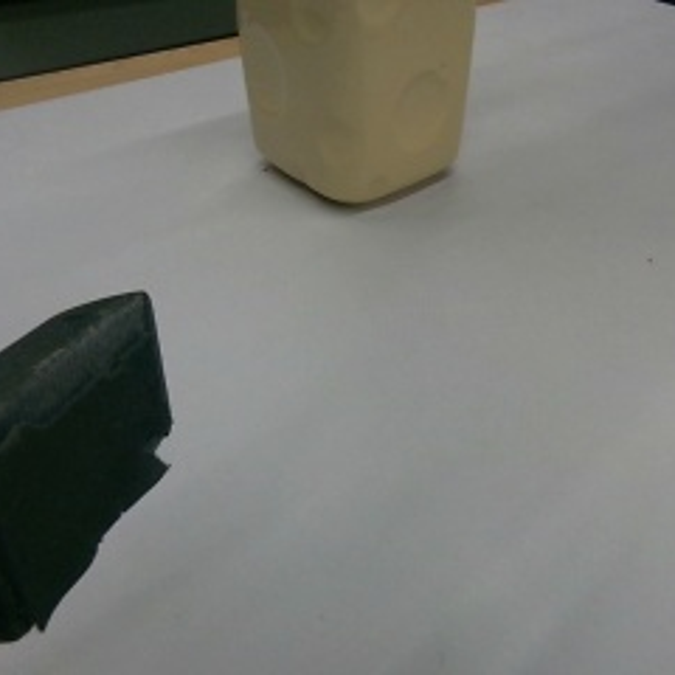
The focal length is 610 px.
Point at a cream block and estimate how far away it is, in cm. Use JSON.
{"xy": [355, 63], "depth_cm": 22.9}
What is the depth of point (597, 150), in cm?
34.6
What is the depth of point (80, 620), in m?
0.140
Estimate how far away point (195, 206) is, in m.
0.275
